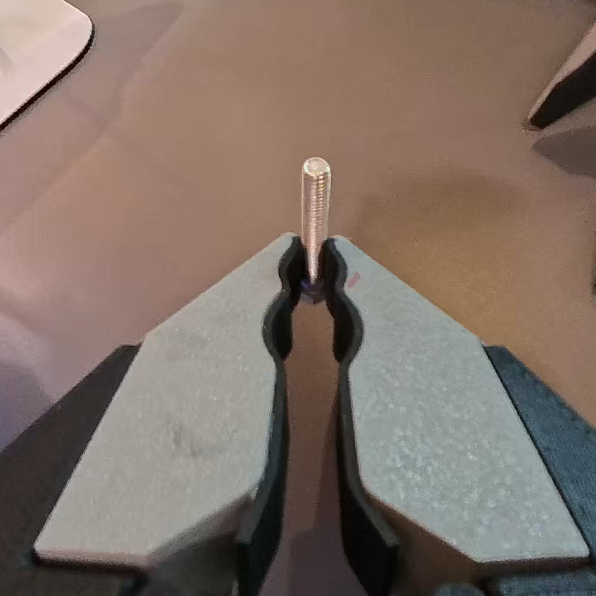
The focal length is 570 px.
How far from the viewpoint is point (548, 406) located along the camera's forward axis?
83 millimetres

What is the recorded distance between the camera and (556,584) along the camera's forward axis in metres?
0.061

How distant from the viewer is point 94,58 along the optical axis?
0.320 meters

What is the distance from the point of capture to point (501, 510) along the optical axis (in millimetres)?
69

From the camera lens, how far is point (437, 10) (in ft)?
0.789

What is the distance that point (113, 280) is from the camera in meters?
0.233

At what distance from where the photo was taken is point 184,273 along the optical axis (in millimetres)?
221

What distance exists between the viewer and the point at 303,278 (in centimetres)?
13.0
